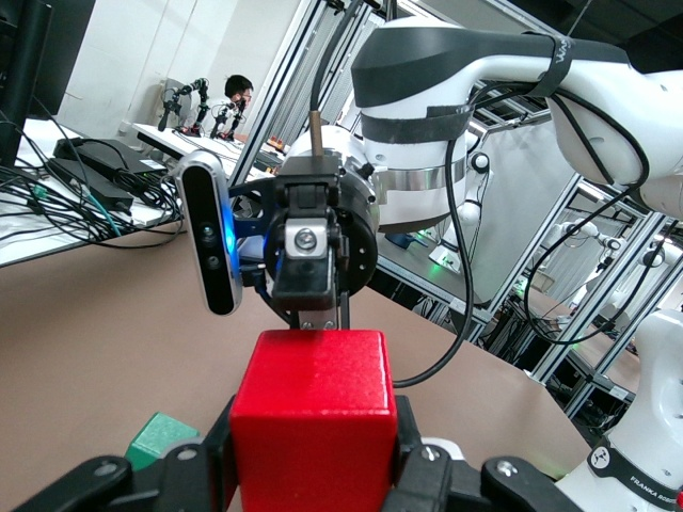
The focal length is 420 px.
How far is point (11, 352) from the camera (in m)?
0.46
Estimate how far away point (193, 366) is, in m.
0.59
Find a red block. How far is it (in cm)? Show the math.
Location: (314, 411)
Opposite edges: (229, 421), (396, 421)
Apparent span = 396 − 229 = 167 px
Physical span ≈ 4.9 cm
Depth = focal length × physical span ÷ apparent span = 420 × 4.9 ÷ 167 = 12.3 cm
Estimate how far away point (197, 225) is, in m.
0.21
